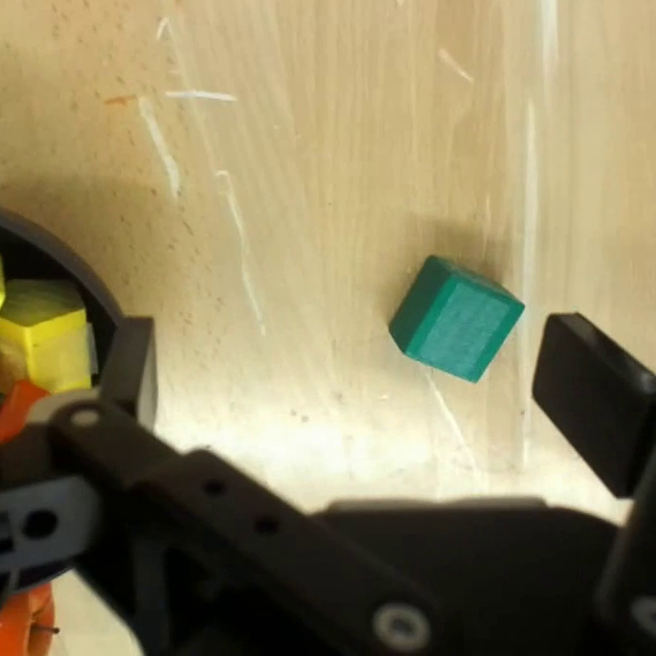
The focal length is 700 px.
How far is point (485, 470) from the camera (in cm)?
35.3
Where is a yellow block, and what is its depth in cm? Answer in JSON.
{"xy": [38, 328], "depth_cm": 26.6}
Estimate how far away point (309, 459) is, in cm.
34.7
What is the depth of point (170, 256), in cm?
30.5
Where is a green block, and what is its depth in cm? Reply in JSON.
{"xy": [457, 316], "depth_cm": 29.1}
